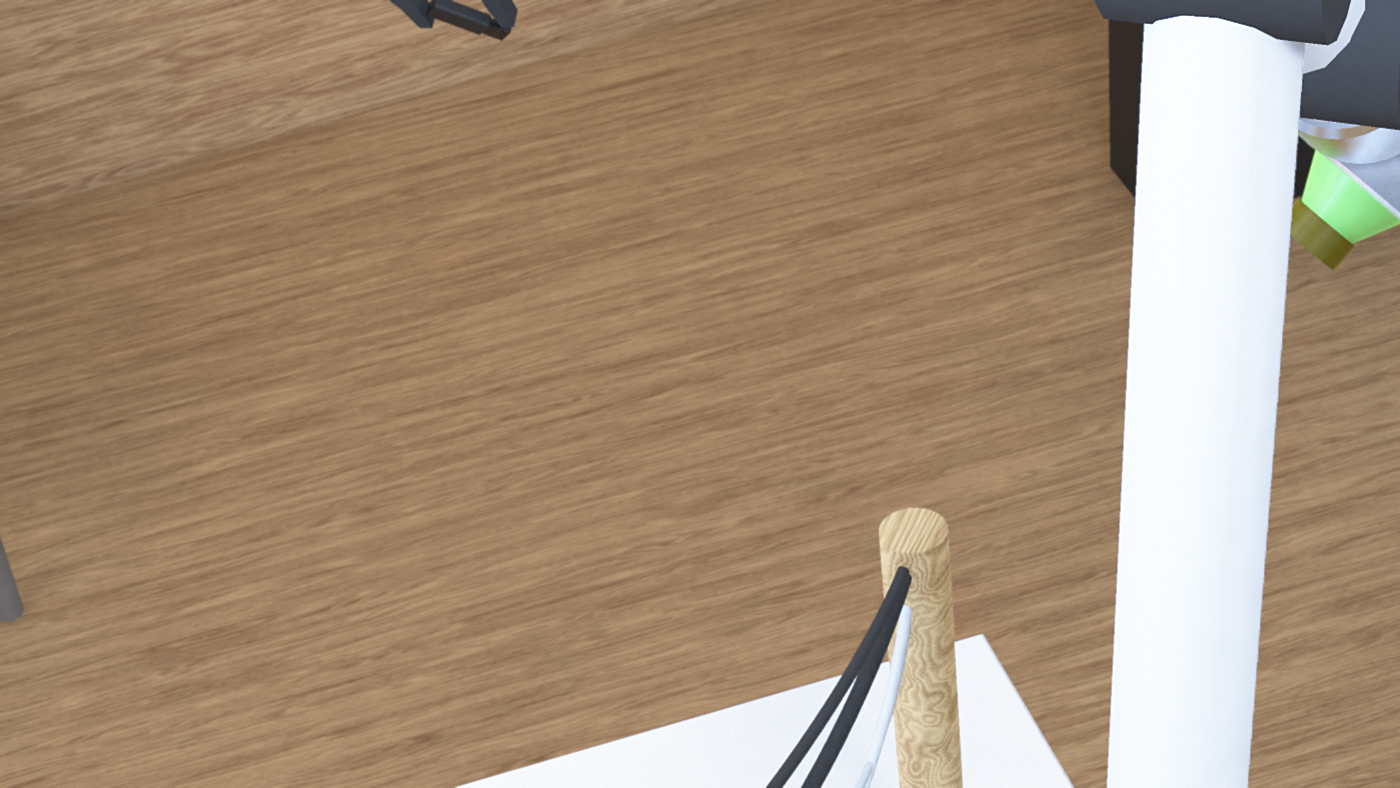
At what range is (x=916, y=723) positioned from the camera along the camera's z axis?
1252 mm

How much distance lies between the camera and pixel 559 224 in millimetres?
3270

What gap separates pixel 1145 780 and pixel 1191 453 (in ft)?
0.394

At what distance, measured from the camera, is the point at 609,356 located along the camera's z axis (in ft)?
10.052

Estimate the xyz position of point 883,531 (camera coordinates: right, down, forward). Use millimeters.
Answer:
(77, 58, 1203)

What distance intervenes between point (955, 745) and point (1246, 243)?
501mm

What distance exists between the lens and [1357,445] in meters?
2.829

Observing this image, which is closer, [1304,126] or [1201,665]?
[1201,665]

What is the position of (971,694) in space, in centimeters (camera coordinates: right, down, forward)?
(13.9, 15.3, 146.5)

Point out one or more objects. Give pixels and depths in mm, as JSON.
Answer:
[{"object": "plug", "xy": [466, 18], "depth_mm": 1445}]

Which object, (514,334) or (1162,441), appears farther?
(514,334)

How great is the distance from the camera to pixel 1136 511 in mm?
863

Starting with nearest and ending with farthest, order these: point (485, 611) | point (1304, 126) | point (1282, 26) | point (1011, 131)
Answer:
point (1282, 26), point (1304, 126), point (485, 611), point (1011, 131)

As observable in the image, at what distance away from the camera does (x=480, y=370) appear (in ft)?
10.061

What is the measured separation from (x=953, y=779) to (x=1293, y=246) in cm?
192.5

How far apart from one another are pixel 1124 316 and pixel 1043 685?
564mm

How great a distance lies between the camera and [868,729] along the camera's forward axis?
1452mm

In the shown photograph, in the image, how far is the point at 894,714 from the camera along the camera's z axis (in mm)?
1262
